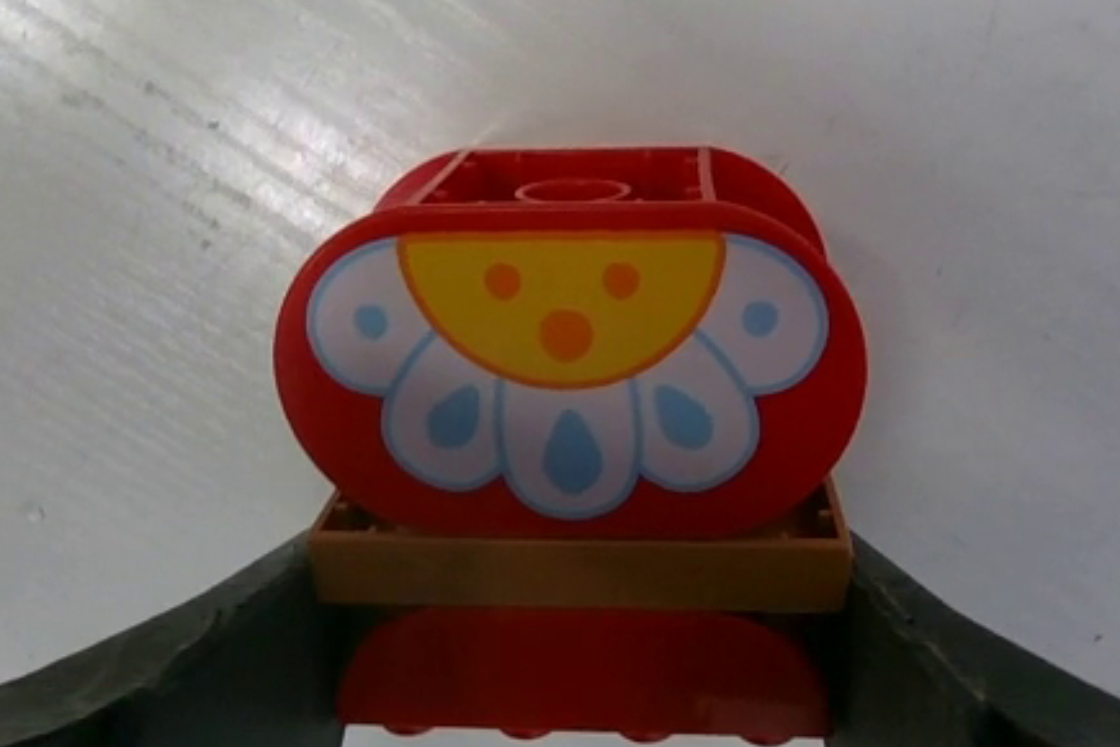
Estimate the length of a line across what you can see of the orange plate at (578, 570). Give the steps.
Real size ≈ 6.1 cm
Edges: (310, 547), (850, 547)
Apparent size = 850 - 310 = 540 px
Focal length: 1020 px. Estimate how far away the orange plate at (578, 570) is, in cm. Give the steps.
Distance from the camera = focal length · real size / apparent size = 1020 · 6.1 / 540 = 11.5 cm
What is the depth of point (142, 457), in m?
0.150
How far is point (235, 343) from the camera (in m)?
0.141
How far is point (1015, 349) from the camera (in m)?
0.134
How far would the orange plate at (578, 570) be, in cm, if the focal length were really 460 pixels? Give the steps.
Distance from the camera = focal length · real size / apparent size = 460 · 6.1 / 540 = 5.2 cm
